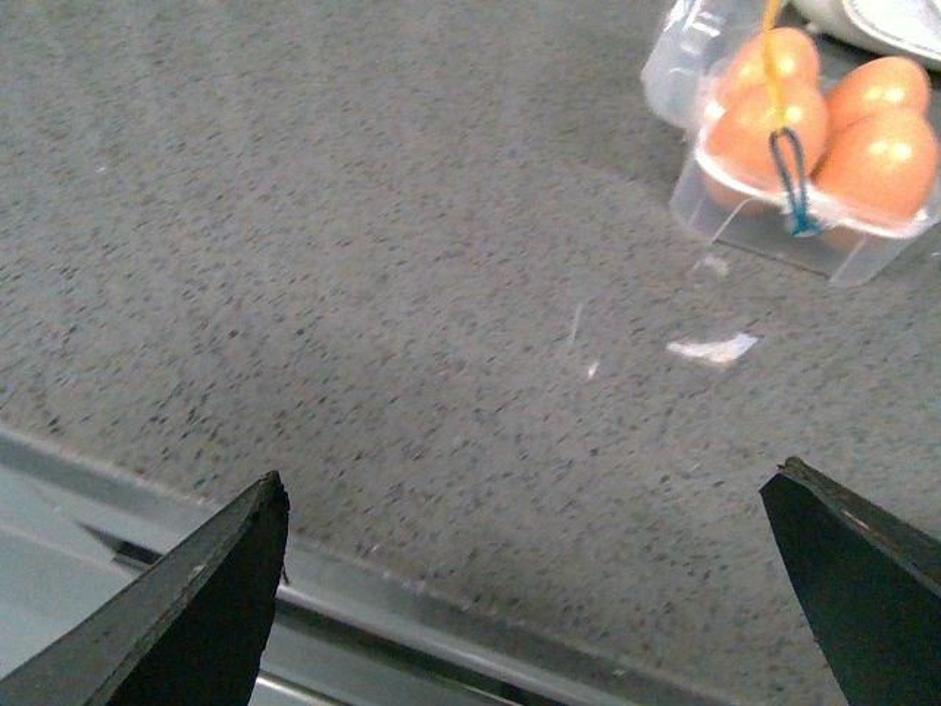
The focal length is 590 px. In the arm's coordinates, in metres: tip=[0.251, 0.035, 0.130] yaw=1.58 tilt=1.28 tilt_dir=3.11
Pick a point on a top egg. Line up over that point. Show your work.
Top egg: at (893, 81)
Going straight down, the gripper lands at: (457, 634)
Gap right in the picture ≈ 0.166 m
Gap up in the picture ≈ 0.198 m
Picture right, in the arm's axes = (cos(yaw), sin(yaw)) = (cos(1.58), sin(1.58)) = (-0.009, 1.000)
Picture up, in the arm's axes = (-sin(yaw), cos(yaw)) = (-1.000, -0.009)
Move = gap right * picture right + gap up * picture up = 0.166 * (-0.009, 1.000) + 0.198 * (-1.000, -0.009) = (-0.199, 0.164) m
Goal = tip + move = (0.251, 0.035) + (-0.199, 0.164) = (0.052, 0.199) m
Length of the move = sqrt((-0.199)^2 + 0.164^2) = 0.258 m
Lined up to begin with (within 0.02 m)? 0.258 >= 0.02, so no
